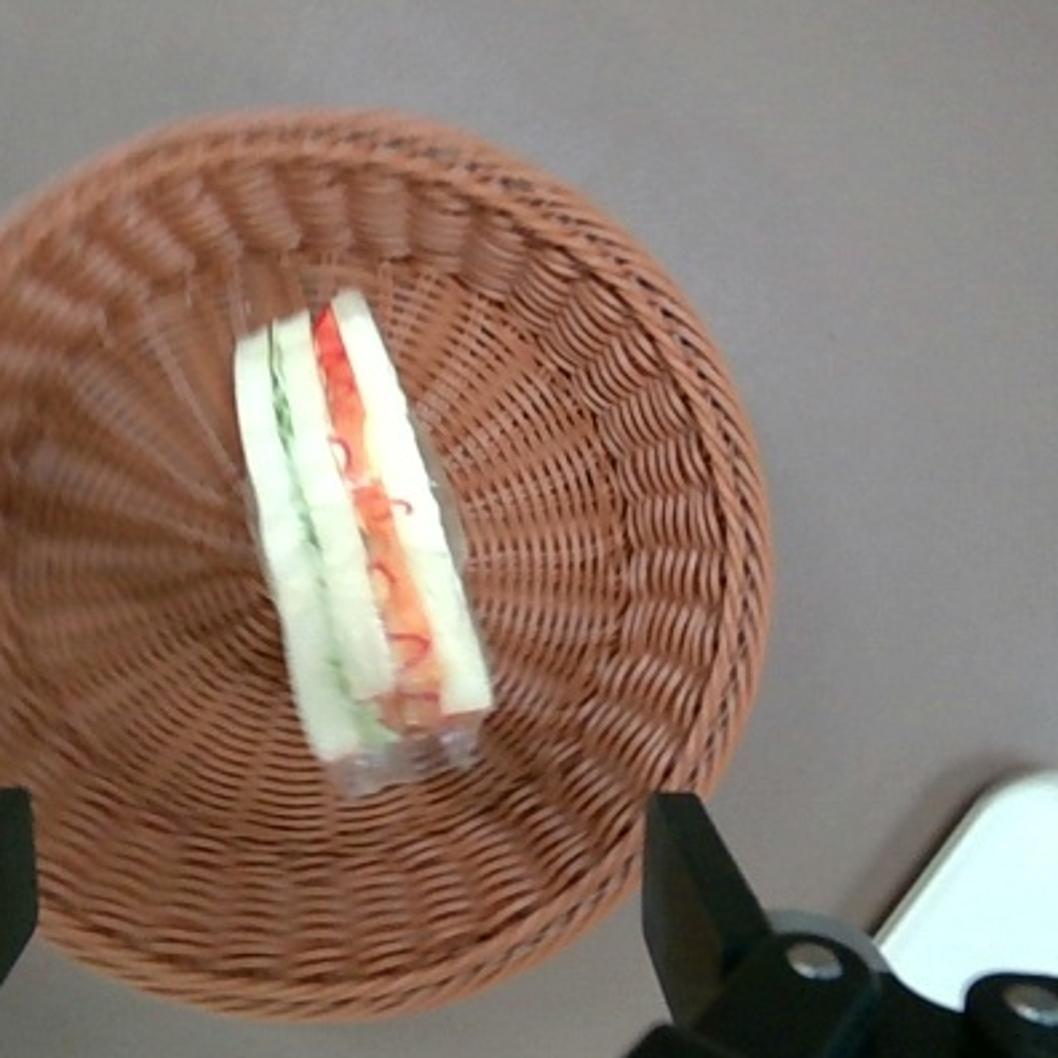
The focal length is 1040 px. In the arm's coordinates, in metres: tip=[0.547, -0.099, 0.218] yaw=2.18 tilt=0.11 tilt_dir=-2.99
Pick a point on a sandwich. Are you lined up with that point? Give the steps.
Sandwich: at (359, 546)
Going straight down, the gripper lands at: (355, 660)
Error right in the picture ≈ 0.001 m
Error up in the picture ≈ 0.026 m
Picture right, in the arm's axes = (cos(yaw), sin(yaw)) = (cos(2.18), sin(2.18)) = (-0.572, 0.820)
Picture up, in the arm's axes = (-sin(yaw), cos(yaw)) = (-0.820, -0.572)
Move = error right × picture right + error up × picture up = 0.001 × (-0.572, 0.820) + 0.026 × (-0.820, -0.572) = (-0.022, -0.014) m
New position = tip + move = (0.547, -0.099) + (-0.022, -0.014) = (0.525, -0.113) m
Distance to move = √((-0.022)² + (-0.014)²) = 0.026 m
Lined up (within 0.02 m)? 0.026 ≥ 0.02, so no
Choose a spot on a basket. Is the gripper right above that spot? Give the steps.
Basket: at (44, 626)
Going straight down, the gripper lands at: (355, 660)
Error right in the picture ≈ -0.112 m
Error up in the picture ≈ -0.013 m (measured in the arm's xy plane; from this camera angle, the point appears above the landing spot)
Picture right, in the arm's axes = (cos(yaw), sin(yaw)) = (cos(2.18), sin(2.18)) = (-0.572, 0.820)
Picture up, in the arm's axes = (-sin(yaw), cos(yaw)) = (-0.820, -0.572)
Move = error right × picture right + error up × picture up = -0.112 × (-0.572, 0.820) + (-0.013) × (-0.820, -0.572) = (0.075, -0.084) m
New position = tip + move = (0.547, -0.099) + (0.075, -0.084) = (0.622, -0.183) m
Distance to move = √(0.075² + (-0.084)²) = 0.113 m
Lined up (within 0.02 m)? 0.113 ≥ 0.02, so no
